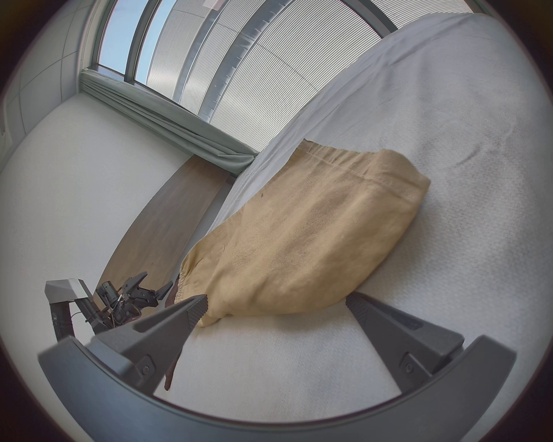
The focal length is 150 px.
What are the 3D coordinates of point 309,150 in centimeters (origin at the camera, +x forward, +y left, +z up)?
(22.7, -5.6, 11.6)

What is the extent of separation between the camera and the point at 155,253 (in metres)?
0.756

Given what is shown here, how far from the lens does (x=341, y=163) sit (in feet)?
0.422

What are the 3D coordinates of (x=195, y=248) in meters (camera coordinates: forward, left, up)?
(0.364, 0.210, -0.072)

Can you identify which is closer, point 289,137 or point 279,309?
point 279,309

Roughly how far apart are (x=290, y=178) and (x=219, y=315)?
218mm

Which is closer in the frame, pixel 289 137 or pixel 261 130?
pixel 289 137

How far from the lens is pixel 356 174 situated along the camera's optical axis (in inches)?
3.76

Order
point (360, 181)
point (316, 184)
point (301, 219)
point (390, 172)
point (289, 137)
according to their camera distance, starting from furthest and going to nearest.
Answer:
1. point (289, 137)
2. point (316, 184)
3. point (301, 219)
4. point (360, 181)
5. point (390, 172)

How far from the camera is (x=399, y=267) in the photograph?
0.059 m

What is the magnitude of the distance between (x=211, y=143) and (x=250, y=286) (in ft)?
4.184

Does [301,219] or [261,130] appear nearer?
[301,219]

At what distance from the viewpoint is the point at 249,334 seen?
122 mm

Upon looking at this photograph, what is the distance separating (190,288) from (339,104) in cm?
54.3

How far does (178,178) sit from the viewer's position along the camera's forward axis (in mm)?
1037

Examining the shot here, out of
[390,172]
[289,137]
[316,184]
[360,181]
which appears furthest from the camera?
[289,137]

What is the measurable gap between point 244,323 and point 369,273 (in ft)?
0.442

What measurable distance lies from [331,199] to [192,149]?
1341 millimetres

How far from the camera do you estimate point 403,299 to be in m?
0.050

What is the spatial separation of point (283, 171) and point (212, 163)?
1.237m

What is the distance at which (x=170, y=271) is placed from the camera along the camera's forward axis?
2.512 feet

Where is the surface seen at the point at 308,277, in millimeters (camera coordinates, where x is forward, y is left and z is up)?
(84, -20, -34)

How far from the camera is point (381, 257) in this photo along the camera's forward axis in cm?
6.7
